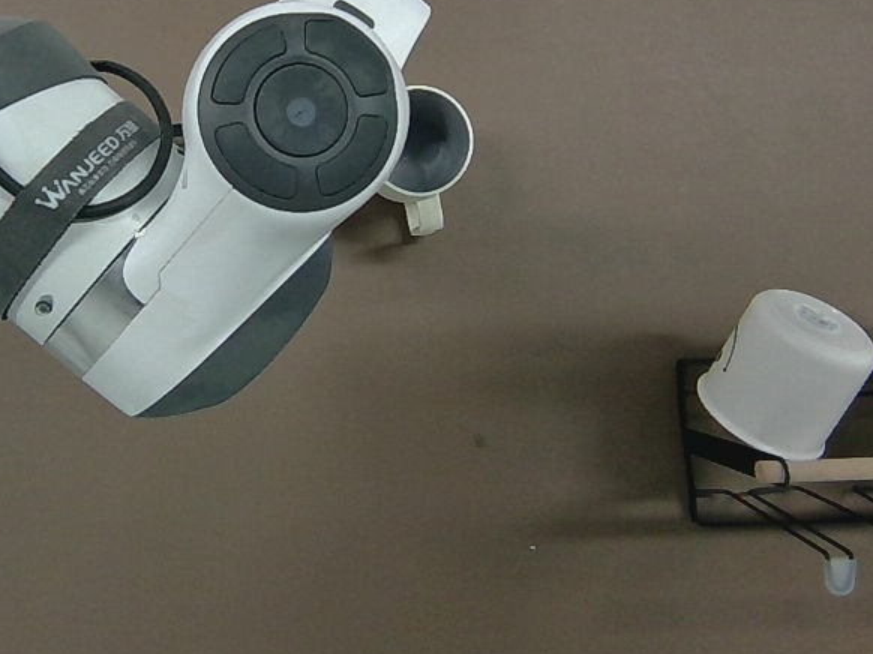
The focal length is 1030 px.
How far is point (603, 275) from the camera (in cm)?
84.7
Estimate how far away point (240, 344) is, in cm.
38.6
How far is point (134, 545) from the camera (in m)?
0.823
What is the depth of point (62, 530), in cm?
82.7
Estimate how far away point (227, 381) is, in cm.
39.2
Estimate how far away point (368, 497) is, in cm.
83.0
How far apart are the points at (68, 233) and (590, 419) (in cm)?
59.6
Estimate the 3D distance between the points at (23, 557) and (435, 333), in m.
0.376
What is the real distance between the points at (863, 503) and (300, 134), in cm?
71.4
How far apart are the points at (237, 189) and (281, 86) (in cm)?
3.8
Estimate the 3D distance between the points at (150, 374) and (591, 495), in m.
0.568
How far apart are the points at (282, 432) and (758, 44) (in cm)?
51.4
